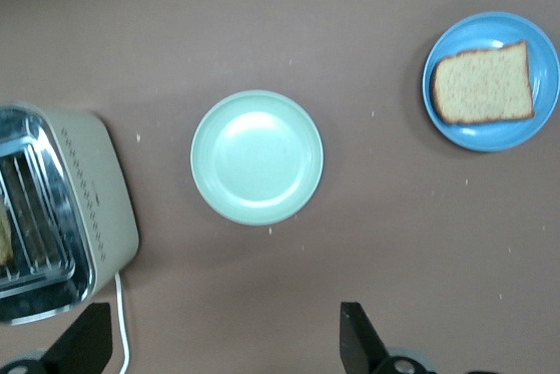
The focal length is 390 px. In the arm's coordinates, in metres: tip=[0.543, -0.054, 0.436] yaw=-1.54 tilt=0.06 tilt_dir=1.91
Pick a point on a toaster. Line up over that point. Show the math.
Toaster: pixel (49, 161)
Spot straight below the gripper: (260, 173)
Offset right in the picture ≈ -0.230 m
Offset up in the picture ≈ 0.040 m
Picture right, in the arm's axes = (cos(yaw), sin(yaw)) = (cos(-1.54), sin(-1.54)) = (0.031, -1.000)
Picture up, in the arm's axes = (-sin(yaw), cos(yaw)) = (1.000, 0.031)
Move = offset right * picture right + offset up * picture up = -0.230 * (0.031, -1.000) + 0.040 * (1.000, 0.031) = (0.033, 0.231) m
New position = tip + move = (0.543, -0.054) + (0.033, 0.231) = (0.576, 0.177) m
Distance to move = sqrt(0.033^2 + 0.231^2) = 0.233 m
Already lined up (within 0.02 m)? 0.233 >= 0.02, so no
